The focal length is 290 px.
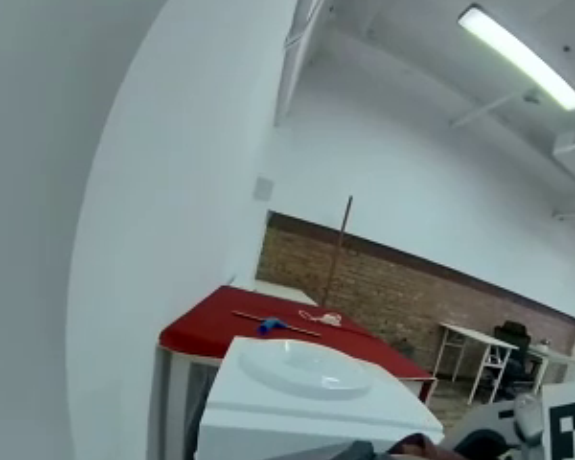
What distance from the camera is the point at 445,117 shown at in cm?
293.9

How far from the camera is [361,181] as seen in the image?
9.253 feet

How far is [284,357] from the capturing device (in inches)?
14.15

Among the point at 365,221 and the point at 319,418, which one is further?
the point at 365,221

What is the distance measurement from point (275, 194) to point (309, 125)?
0.74m

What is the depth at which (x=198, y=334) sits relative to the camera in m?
0.73

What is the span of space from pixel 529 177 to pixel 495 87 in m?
1.43

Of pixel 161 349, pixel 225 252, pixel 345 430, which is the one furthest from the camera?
pixel 225 252

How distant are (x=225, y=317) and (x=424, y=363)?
2786 mm

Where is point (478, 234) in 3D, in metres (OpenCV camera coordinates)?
(2.112, -0.051, 2.850)

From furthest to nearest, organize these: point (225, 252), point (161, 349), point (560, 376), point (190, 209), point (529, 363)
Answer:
point (560, 376)
point (529, 363)
point (225, 252)
point (190, 209)
point (161, 349)

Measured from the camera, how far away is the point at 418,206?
9.305ft

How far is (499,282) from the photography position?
111.18 inches

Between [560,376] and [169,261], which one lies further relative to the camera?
[560,376]

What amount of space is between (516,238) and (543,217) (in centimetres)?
60.5

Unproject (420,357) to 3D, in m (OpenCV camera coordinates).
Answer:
(1.478, 1.407, 2.795)

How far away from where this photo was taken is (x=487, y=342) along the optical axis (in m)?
2.18

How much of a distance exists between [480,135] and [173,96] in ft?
11.57

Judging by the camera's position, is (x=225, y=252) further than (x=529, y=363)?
No

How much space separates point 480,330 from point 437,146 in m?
2.26

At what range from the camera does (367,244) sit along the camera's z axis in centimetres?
286.6

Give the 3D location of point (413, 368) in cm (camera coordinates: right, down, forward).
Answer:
(40.9, 45.5, 82.0)

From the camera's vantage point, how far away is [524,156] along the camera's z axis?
2821 millimetres
